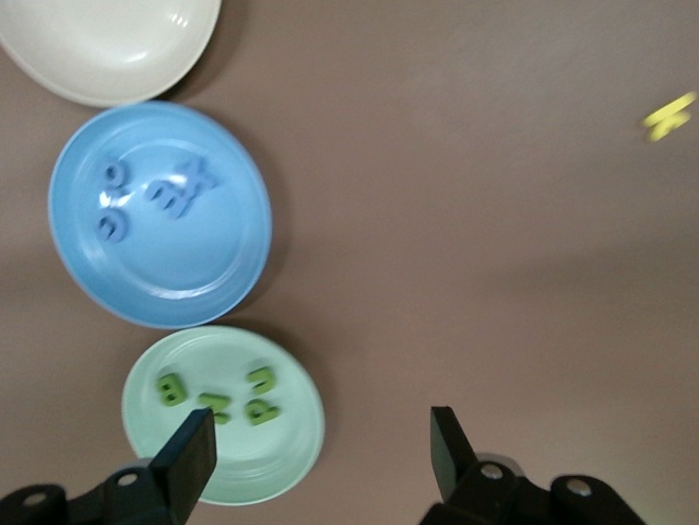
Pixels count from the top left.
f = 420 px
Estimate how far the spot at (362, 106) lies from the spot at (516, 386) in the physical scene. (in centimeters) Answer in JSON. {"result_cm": 30.3}
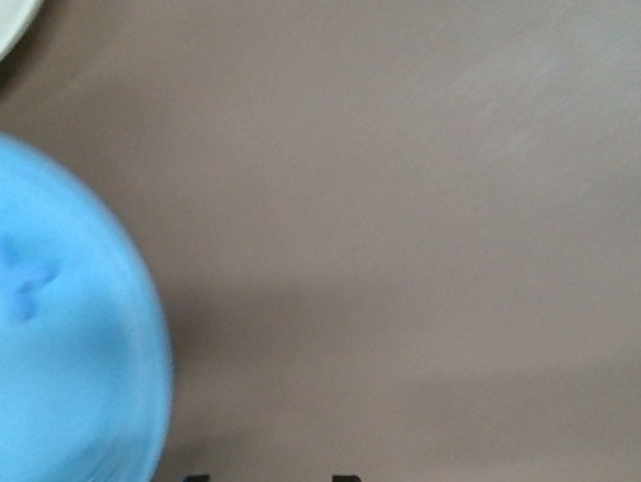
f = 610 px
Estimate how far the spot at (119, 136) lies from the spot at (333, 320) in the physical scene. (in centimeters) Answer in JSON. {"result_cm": 11.9}
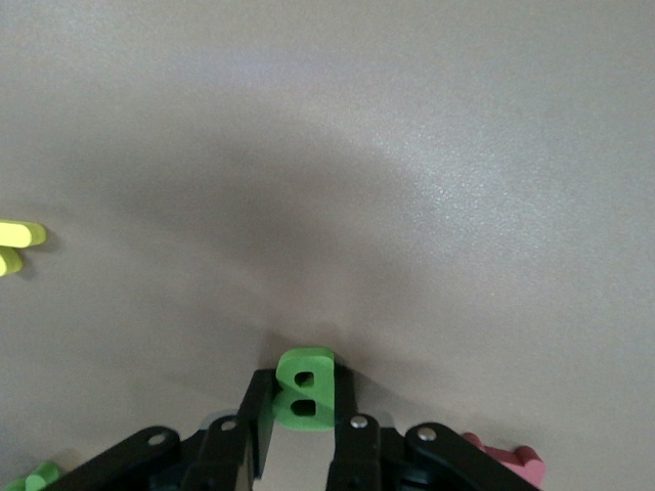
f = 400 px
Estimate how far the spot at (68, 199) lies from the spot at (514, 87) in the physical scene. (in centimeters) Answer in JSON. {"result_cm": 16.5}
